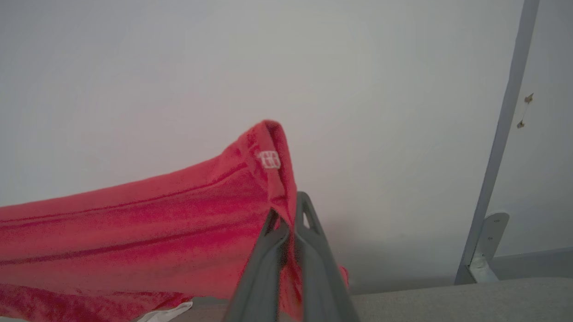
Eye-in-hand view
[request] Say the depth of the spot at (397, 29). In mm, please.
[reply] 238
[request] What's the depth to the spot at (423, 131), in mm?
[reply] 271
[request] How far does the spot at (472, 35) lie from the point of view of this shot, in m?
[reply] 0.237
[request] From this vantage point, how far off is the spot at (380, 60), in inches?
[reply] 9.4
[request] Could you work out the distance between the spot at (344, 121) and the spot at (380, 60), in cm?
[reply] 7.4
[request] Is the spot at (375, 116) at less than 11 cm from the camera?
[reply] Nope
